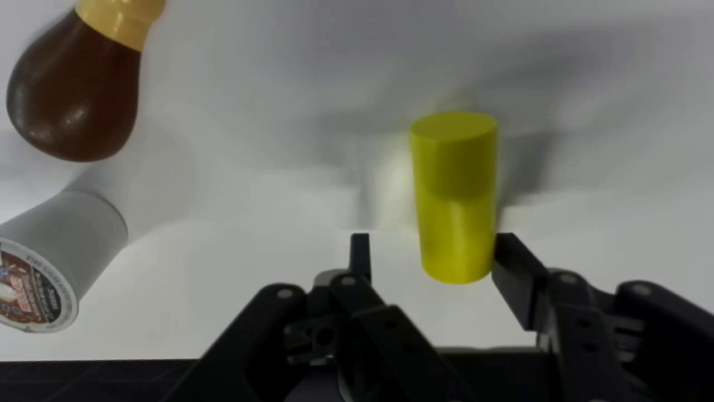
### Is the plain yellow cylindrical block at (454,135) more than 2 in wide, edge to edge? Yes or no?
no

